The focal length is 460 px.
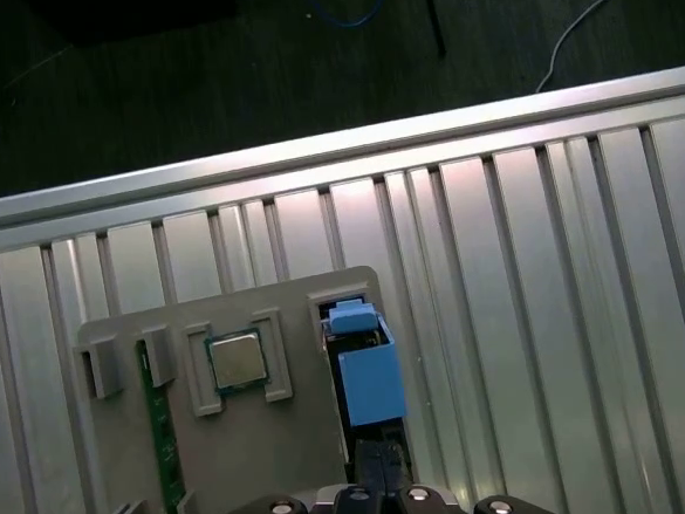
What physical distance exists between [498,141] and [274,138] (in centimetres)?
87.6

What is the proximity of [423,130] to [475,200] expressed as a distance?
0.204 ft

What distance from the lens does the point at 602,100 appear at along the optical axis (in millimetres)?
331

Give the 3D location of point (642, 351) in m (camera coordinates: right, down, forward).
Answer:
(0.213, 0.067, 0.322)

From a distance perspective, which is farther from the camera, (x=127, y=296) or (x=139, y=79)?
(x=139, y=79)

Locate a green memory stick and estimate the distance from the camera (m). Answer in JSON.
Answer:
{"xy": [158, 425], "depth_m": 0.290}

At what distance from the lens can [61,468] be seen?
0.31 metres

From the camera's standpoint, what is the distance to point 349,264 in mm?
323

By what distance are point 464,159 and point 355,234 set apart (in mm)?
95

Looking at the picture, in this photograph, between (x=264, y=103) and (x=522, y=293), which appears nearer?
(x=522, y=293)

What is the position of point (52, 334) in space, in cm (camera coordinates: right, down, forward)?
(-19.9, 5.3, 31.6)

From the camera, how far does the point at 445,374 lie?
0.32 m

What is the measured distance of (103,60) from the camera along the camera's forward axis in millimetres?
1152

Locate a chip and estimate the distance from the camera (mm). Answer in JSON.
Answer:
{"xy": [237, 363], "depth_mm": 298}

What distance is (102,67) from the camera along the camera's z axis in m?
1.15

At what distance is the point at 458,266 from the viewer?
12.81 inches

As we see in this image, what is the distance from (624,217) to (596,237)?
1.01 inches

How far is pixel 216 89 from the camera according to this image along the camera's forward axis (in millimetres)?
1148
